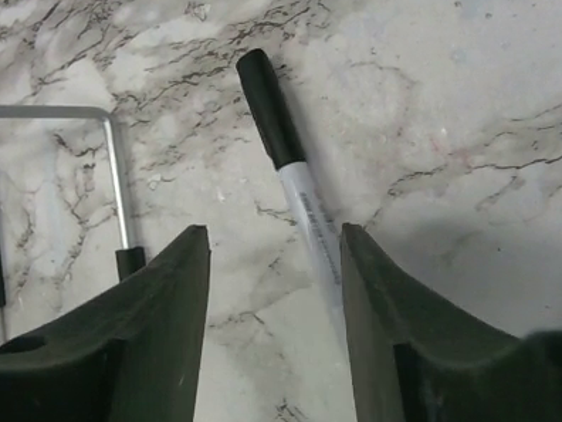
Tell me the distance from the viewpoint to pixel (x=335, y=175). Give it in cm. 19
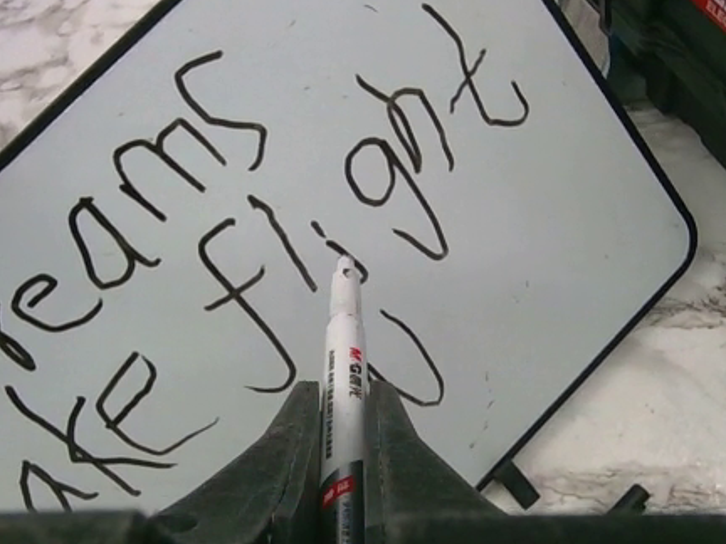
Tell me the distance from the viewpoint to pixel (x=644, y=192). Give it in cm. 38
